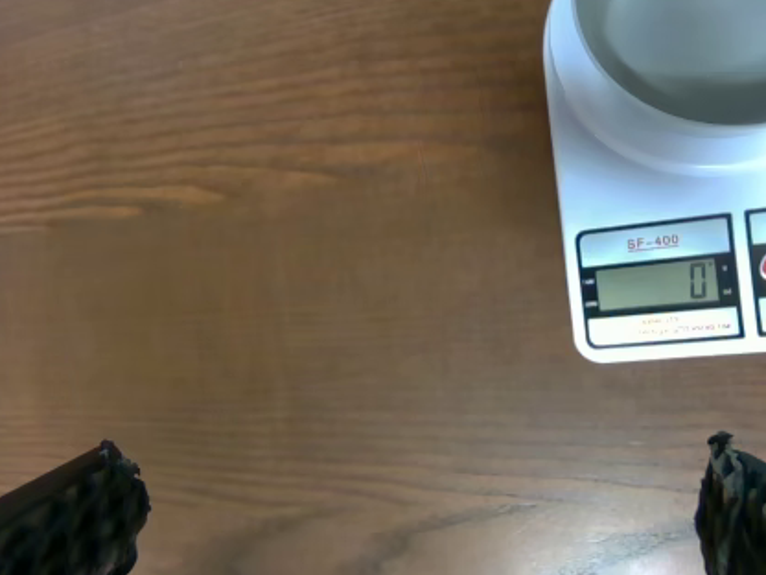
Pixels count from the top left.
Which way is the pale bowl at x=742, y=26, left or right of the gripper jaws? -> right
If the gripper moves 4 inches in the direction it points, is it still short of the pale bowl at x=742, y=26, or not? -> yes
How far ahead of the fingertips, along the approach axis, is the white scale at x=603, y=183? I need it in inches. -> 7.8 inches
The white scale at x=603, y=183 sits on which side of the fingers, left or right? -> right
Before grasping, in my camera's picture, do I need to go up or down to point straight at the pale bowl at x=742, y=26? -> up
